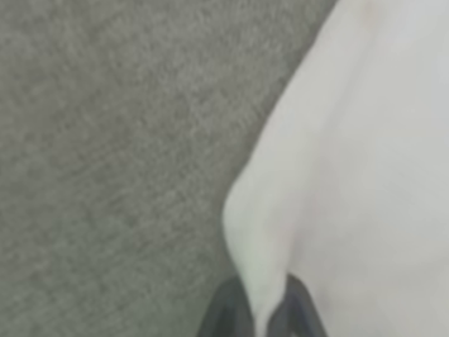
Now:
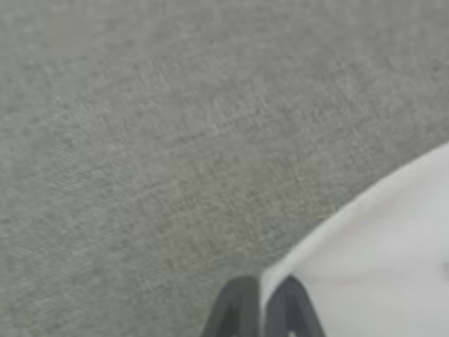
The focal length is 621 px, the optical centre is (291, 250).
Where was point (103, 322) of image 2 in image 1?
out of view
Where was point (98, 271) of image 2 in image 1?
out of view
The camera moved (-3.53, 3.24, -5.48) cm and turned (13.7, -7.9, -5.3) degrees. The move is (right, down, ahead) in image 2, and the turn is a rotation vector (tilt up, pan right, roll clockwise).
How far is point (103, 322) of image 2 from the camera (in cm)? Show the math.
Match in image 1: out of view, so can't triangulate
Depth by eye ≈ 14.5 cm
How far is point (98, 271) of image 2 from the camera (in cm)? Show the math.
Match in image 1: out of view, so can't triangulate
Depth by eye ≈ 14.9 cm
